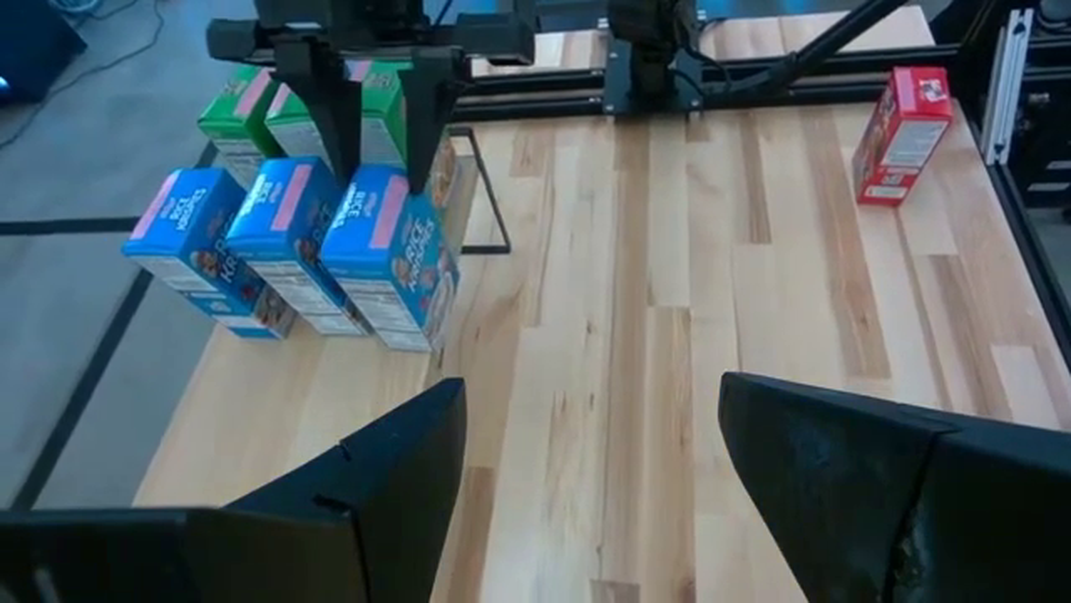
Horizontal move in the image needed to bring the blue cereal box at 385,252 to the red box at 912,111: right.
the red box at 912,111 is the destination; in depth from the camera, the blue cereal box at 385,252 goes farther
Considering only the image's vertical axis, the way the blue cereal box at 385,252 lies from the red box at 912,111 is down.
